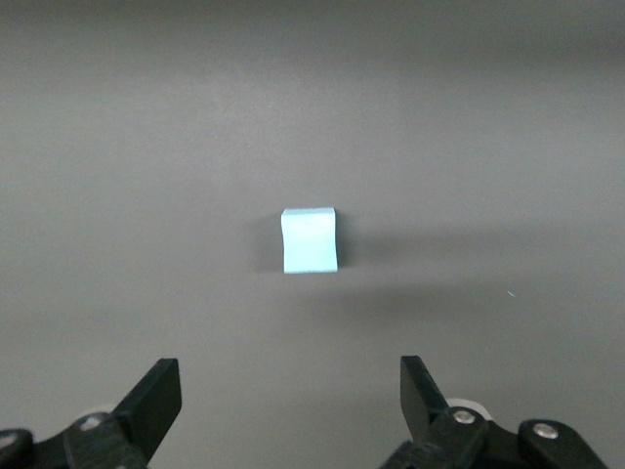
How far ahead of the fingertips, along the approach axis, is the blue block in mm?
238
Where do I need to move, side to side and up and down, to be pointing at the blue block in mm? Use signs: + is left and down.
-3, -52
